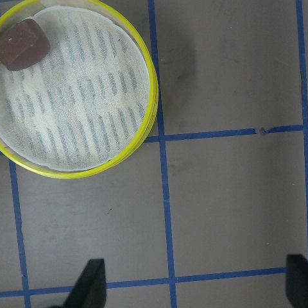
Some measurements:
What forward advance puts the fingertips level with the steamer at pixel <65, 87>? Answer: Approximately 25.4 cm.
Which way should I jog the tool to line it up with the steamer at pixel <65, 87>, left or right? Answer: Going by the photo, left.
